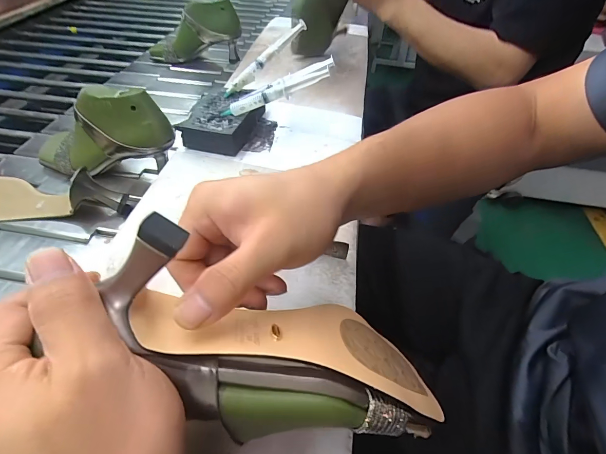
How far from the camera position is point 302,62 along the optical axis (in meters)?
0.69

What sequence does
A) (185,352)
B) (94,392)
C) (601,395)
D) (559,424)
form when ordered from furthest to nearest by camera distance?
(559,424)
(601,395)
(185,352)
(94,392)

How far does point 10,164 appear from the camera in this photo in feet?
1.64

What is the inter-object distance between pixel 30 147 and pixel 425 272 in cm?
66.0

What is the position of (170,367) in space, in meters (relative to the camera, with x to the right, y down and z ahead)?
(-0.065, 0.070, 0.163)

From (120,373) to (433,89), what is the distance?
1.12 metres

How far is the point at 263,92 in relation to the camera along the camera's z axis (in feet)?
1.40

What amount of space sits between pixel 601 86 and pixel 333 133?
12.32 inches

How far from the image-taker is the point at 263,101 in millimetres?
434

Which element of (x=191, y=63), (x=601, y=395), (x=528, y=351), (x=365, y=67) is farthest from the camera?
(x=191, y=63)

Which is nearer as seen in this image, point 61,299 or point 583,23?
point 61,299

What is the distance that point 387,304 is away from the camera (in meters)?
0.53

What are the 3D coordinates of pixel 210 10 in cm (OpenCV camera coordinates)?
(-19.8, -46.4, 70.5)

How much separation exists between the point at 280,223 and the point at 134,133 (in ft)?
1.10

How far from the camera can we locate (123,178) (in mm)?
493

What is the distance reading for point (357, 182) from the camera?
21.8 centimetres

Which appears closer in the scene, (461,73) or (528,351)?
(528,351)

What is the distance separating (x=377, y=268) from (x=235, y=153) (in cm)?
28.2

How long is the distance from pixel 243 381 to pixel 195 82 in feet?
2.36

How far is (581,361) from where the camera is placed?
0.29 metres

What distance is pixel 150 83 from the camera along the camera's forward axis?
0.73 meters

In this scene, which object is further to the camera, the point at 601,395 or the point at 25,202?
the point at 25,202

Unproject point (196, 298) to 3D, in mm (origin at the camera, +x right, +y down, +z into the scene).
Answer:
(-54, 36, 166)
